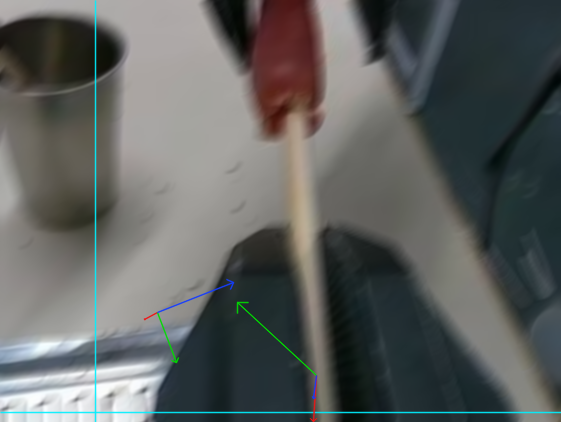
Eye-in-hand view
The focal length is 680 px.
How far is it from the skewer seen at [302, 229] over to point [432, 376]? 3.5 cm
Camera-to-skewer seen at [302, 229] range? 9.6 cm
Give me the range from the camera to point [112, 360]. 25.1 cm
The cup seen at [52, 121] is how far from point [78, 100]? 1.5 cm
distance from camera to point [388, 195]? 34.4 cm
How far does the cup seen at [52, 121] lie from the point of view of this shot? 26.5 cm
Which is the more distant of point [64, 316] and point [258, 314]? Point [64, 316]
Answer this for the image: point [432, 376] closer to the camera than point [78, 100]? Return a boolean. True
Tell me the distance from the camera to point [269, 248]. 8.3 cm
